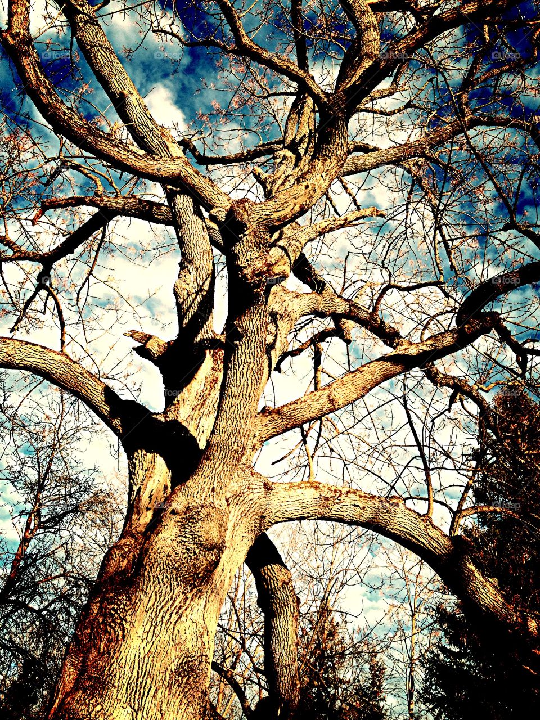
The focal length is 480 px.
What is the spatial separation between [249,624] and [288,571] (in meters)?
4.90

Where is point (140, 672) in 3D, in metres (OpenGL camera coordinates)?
(-0.60, -1.45, -2.22)

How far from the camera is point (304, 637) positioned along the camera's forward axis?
22.1 ft

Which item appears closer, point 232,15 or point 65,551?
point 232,15

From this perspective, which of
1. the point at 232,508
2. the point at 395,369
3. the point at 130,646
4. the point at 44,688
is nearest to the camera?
the point at 130,646

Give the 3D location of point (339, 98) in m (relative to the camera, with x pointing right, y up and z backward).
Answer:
(0.49, 1.84, -3.35)

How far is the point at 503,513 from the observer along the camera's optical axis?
129 inches

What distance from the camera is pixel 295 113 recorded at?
5727 millimetres

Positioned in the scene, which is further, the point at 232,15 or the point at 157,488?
the point at 232,15

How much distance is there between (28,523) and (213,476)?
6387 mm

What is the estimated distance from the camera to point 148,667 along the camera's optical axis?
2236mm

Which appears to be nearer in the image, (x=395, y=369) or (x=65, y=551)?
(x=395, y=369)

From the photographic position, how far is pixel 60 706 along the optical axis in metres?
2.22

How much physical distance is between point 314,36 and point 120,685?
207 inches

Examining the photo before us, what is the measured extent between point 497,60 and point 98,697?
183 inches

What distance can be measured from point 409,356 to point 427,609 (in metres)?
6.18

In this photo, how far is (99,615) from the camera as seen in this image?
244cm

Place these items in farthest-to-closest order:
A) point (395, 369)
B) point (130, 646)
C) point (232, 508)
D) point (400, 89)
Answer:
point (400, 89), point (395, 369), point (232, 508), point (130, 646)

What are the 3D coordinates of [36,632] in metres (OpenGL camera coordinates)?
(-3.17, -3.71, -6.49)

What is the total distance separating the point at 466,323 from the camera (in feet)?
11.1

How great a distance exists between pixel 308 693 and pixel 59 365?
561cm

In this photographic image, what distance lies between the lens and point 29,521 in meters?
7.77

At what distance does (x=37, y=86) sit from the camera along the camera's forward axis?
9.52 ft
